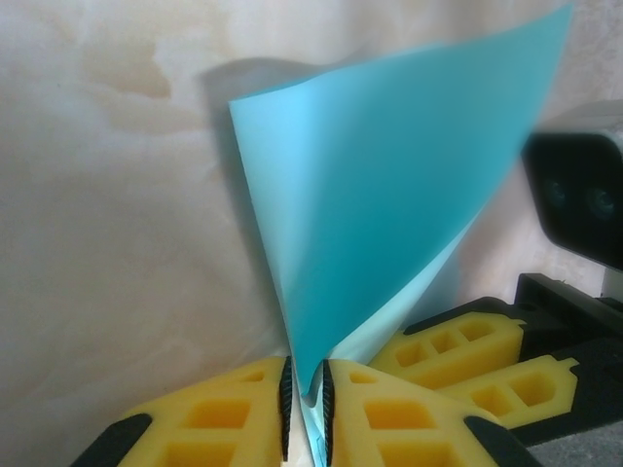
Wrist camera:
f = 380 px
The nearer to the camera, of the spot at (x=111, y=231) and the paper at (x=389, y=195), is the spot at (x=111, y=231).
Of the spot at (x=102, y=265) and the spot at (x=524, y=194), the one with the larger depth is the spot at (x=524, y=194).
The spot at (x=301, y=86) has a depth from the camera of 90 mm.
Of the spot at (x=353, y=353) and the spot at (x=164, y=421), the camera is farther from the spot at (x=353, y=353).
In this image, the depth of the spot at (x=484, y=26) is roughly 150 mm.
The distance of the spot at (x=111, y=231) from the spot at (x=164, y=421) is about 34 mm.
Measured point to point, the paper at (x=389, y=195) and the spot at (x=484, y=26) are 101 mm apart.
